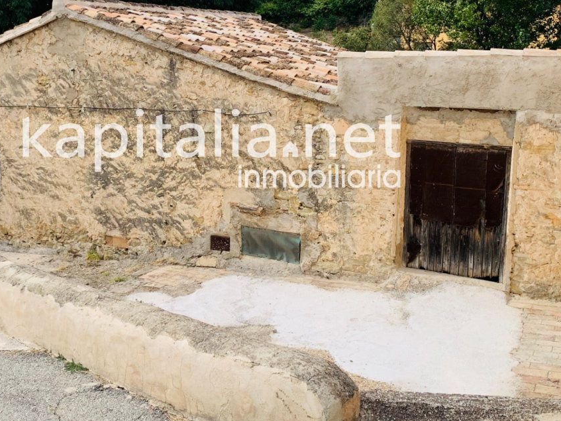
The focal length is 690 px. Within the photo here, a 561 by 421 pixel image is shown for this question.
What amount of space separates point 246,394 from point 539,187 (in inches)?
180

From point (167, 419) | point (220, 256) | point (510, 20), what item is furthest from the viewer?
point (510, 20)

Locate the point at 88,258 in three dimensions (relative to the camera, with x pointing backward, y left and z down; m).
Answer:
(-9.10, 2.56, 0.64)

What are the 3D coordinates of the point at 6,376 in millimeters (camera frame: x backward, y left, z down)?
(-4266, 1709, 1041)

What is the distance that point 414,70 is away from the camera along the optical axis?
7.23 metres

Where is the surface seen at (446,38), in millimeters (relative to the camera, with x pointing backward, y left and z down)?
(-23631, -5592, -5809)

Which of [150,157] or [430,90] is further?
[150,157]

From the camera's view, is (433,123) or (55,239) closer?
(433,123)

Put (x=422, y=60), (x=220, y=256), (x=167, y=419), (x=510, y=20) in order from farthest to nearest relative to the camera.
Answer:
(x=510, y=20)
(x=220, y=256)
(x=422, y=60)
(x=167, y=419)

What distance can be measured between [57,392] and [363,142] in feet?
14.8

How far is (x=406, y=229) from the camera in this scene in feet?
25.8

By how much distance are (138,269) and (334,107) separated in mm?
3169

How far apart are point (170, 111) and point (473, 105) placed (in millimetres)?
3482

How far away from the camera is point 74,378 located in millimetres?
4219

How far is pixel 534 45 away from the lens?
68.0ft

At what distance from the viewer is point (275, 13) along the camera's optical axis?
4125 centimetres

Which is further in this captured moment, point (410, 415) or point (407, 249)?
point (407, 249)

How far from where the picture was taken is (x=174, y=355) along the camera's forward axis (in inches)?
150

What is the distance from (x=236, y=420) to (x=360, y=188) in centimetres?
442

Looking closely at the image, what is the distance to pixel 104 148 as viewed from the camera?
881 cm

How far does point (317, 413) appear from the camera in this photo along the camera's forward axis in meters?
3.39

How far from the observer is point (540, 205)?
7101 millimetres

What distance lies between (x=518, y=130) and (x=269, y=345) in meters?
4.33
